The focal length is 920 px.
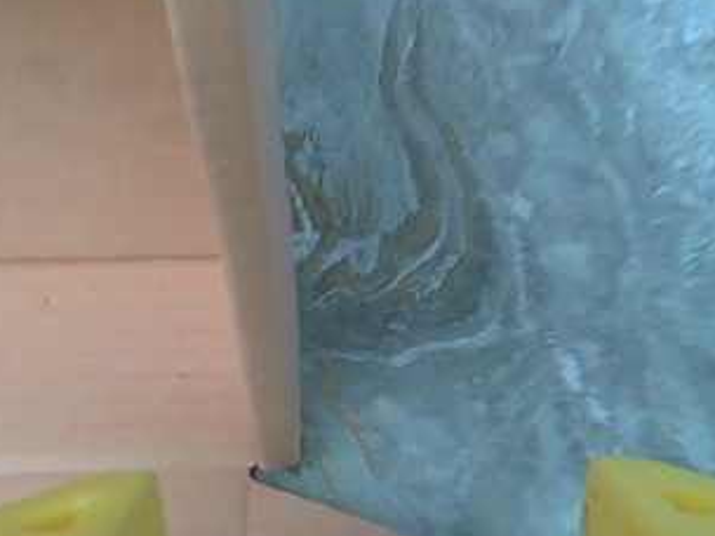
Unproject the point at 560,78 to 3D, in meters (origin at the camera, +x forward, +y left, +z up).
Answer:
(0.192, -0.043, 0.040)

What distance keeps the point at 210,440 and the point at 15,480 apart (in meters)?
0.030

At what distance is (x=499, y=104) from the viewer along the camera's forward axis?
0.188m

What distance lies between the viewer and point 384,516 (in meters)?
0.144

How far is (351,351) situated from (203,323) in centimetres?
2.5

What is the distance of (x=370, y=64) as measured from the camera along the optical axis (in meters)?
0.193

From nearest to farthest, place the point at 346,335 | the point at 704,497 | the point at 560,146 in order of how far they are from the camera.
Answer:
the point at 704,497
the point at 346,335
the point at 560,146

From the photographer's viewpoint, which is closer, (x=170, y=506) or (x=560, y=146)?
(x=170, y=506)

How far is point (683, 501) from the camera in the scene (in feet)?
0.274

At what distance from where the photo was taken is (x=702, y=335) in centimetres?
16.1

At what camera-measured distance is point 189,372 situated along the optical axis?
153 millimetres

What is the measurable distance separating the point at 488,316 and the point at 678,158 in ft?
0.177

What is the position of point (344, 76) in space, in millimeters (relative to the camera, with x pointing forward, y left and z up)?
(191, 3, 41)

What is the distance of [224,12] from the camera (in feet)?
0.245

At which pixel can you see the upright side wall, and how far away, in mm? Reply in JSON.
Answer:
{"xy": [226, 139], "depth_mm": 86}

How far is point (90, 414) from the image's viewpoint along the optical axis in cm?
14.9

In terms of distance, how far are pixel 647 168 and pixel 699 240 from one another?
18 mm

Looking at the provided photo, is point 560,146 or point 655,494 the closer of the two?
point 655,494
